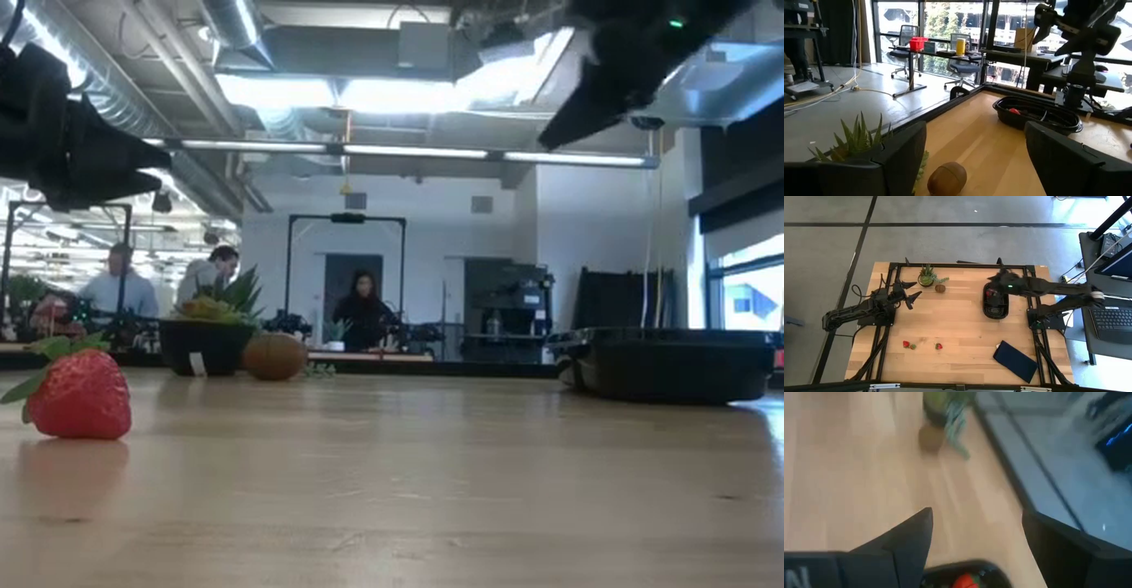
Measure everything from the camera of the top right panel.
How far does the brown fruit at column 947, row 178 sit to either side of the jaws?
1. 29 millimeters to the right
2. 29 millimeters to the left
2
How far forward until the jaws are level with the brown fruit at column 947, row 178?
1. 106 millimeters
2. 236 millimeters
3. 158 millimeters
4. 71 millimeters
1
